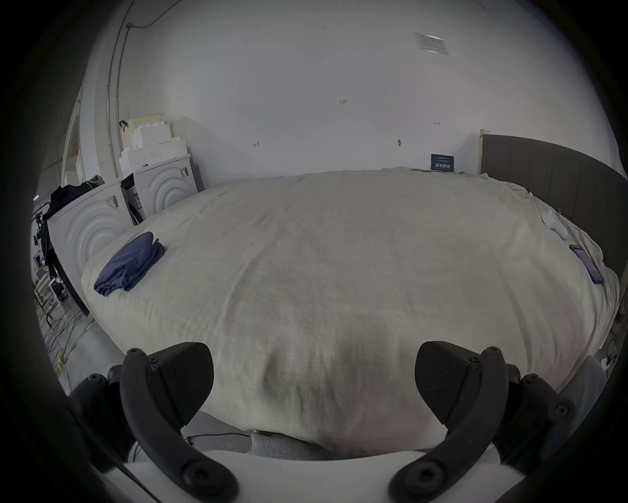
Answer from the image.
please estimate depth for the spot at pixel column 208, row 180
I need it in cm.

138.2 centimeters

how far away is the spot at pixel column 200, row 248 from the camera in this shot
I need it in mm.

361 millimeters

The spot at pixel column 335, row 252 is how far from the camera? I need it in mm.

293 millimeters

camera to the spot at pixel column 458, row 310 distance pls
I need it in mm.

166 millimeters

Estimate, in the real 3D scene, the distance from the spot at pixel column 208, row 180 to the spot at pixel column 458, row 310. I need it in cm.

178.2 centimeters

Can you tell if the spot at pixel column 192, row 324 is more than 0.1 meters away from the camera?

yes

